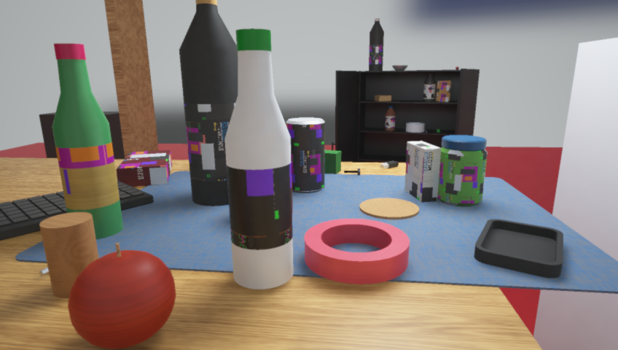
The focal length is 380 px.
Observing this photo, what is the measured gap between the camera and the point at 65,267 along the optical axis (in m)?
0.345

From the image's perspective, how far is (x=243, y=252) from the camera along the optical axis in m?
0.354

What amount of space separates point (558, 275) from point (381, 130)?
2.103 m

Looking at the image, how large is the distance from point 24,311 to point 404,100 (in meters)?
2.388

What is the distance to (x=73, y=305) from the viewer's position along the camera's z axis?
262 mm

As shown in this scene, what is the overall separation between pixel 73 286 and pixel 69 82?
0.273m

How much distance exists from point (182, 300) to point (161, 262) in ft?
0.216

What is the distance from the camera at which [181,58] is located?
0.558m

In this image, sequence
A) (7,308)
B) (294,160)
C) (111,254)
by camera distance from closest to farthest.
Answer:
(111,254) < (7,308) < (294,160)

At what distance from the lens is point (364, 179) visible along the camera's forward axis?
0.742m

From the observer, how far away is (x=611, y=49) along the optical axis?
698 millimetres

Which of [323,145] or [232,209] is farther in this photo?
[323,145]

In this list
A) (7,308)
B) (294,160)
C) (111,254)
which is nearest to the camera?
(111,254)

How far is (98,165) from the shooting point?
460mm

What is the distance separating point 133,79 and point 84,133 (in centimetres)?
168.7

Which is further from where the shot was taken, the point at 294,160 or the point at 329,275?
the point at 294,160

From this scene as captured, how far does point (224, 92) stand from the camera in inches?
22.00

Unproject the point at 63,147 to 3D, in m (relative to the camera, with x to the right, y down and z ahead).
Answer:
(-0.283, -0.032, 0.443)

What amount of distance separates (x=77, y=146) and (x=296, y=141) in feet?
1.020

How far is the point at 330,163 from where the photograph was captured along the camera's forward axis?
0.780 metres

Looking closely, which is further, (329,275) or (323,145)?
(323,145)

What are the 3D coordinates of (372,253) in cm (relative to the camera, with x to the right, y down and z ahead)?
(6.2, 7.7, 37.6)

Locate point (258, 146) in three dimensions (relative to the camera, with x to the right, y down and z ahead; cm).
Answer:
(-4.3, -2.4, 32.6)
